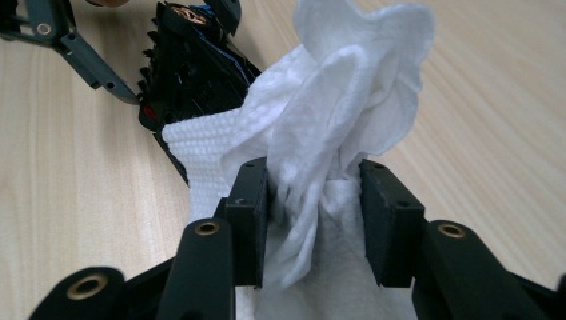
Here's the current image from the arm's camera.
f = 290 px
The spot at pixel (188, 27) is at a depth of 13.9 centimetres.
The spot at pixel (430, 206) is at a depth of 15.5 centimetres.
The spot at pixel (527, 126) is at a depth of 18.3 centimetres.
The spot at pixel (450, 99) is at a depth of 19.6 centimetres.
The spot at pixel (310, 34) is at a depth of 9.4 centimetres.
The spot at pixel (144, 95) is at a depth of 16.0 centimetres.
